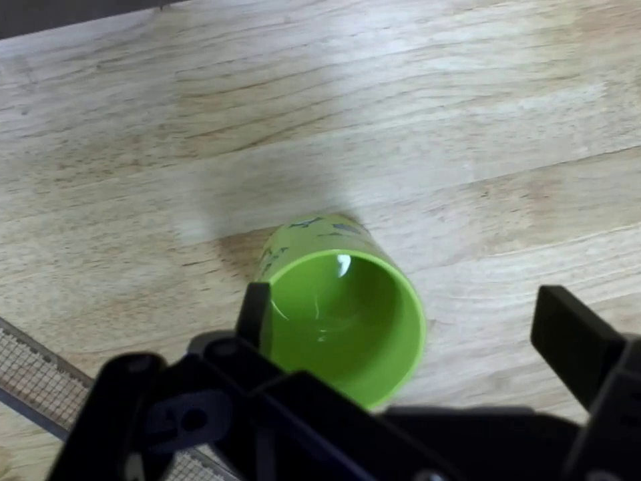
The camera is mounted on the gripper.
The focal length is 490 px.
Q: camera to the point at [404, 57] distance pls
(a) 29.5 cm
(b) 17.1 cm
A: (a) 29.5 cm
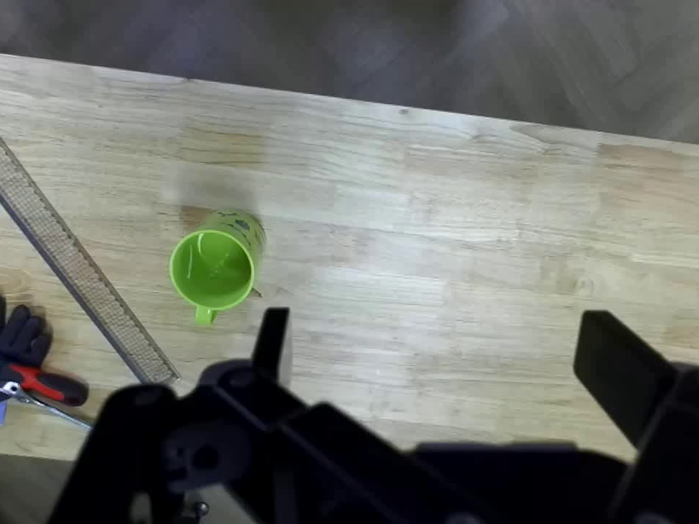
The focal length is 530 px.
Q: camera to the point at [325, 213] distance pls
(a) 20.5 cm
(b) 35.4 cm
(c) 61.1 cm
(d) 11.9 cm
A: (c) 61.1 cm
